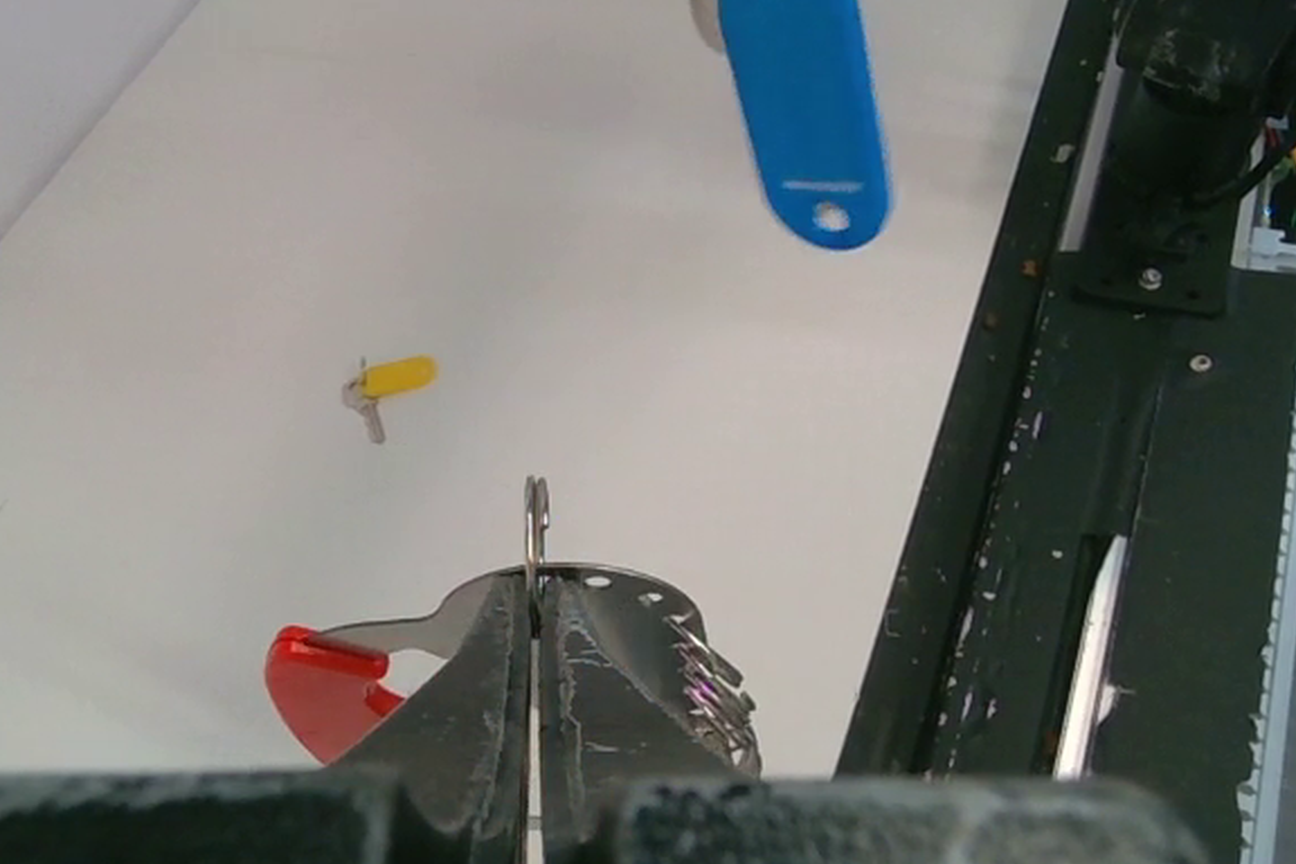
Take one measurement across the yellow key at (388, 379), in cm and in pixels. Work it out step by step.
Actual span ≈ 4.8 cm
Endpoints: (361, 385), (436, 369)
Apparent span = √((436 - 361)² + (385 - 369)²) = 77 px
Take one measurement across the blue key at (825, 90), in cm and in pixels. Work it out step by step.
Actual span ≈ 1.8 cm
Endpoints: (744, 106), (872, 81)
Apparent span = √((872 - 744)² + (106 - 81)²) = 130 px
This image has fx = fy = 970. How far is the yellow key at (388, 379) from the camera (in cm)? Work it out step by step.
Distance from the camera = focal length · actual span / apparent span = 970 · 4.8 / 77 = 60.5 cm
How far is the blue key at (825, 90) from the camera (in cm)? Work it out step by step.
Distance from the camera = focal length · actual span / apparent span = 970 · 1.8 / 130 = 13.4 cm
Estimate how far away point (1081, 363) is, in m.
0.496
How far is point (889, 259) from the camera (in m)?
0.561
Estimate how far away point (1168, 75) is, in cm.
44.9
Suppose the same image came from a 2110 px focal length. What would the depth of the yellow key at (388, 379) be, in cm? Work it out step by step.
Distance from the camera = focal length · actual span / apparent span = 2110 · 4.8 / 77 = 131.5 cm
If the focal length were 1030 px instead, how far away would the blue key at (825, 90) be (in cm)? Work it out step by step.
Distance from the camera = focal length · actual span / apparent span = 1030 · 1.8 / 130 = 14.3 cm
